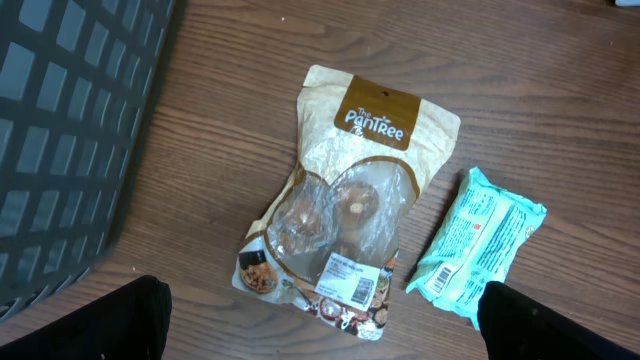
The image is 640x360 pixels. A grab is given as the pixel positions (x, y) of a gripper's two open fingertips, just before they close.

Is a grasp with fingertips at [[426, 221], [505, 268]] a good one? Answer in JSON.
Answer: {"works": true}

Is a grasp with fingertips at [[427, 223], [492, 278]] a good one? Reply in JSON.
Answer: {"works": true}

